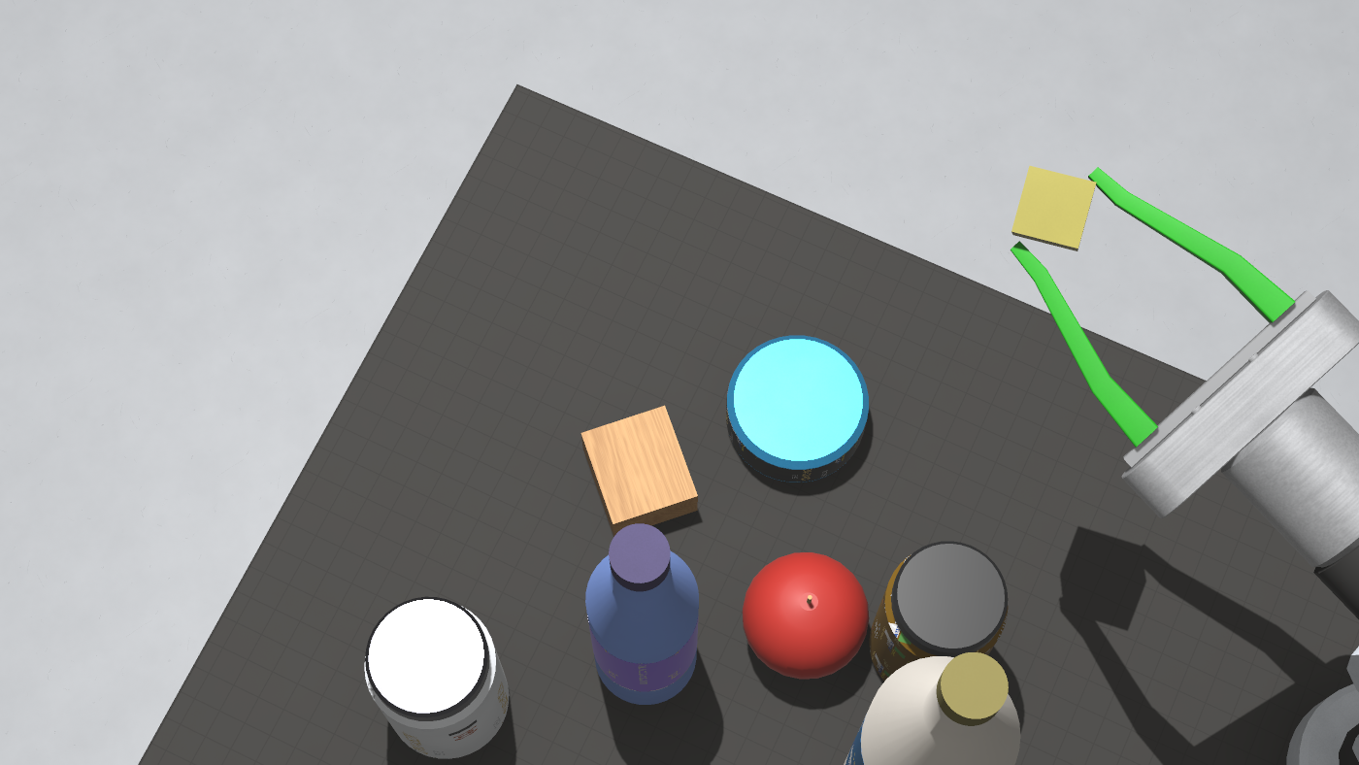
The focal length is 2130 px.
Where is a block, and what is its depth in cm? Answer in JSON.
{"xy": [1053, 208], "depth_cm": 96.6}
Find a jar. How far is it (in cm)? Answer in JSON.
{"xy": [939, 607], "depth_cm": 113.7}
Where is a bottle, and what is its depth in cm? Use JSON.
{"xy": [941, 715], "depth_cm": 96.9}
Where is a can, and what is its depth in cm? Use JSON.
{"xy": [796, 409], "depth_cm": 127.0}
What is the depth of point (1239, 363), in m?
0.964
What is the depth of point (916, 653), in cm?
114.8
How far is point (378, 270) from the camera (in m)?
2.271
